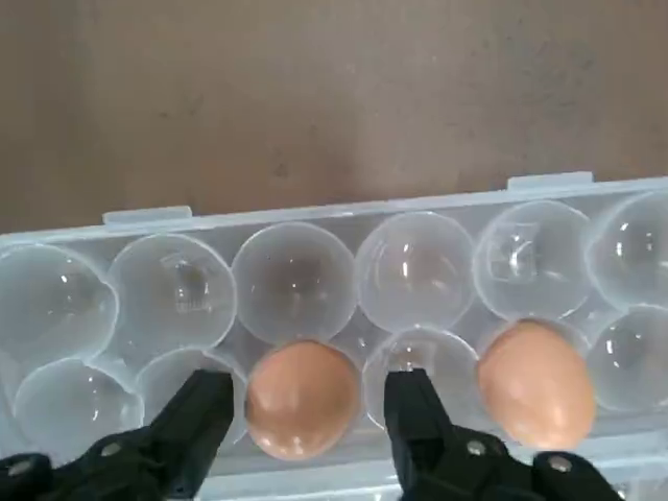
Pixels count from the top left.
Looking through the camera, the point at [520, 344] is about 160 millimeters away.
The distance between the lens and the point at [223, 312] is 165 millimeters.
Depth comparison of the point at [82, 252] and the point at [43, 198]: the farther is the point at [43, 198].
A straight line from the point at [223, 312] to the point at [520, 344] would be 120 millimeters long.
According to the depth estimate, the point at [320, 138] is 171 millimeters from the camera.
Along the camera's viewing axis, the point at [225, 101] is 166 millimeters out.
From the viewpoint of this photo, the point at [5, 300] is 157 millimeters away.
